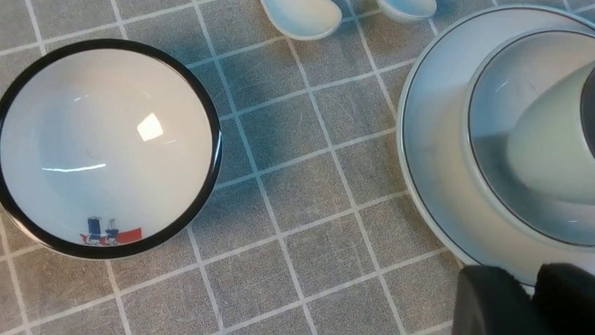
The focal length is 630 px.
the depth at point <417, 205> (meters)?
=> 0.370
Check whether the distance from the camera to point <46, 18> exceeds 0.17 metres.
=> yes
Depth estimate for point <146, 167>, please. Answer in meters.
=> 0.341
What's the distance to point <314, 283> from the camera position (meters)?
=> 0.368
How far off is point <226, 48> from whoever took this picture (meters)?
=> 0.394
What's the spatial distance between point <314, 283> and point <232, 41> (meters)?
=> 0.157
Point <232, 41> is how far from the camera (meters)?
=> 0.396
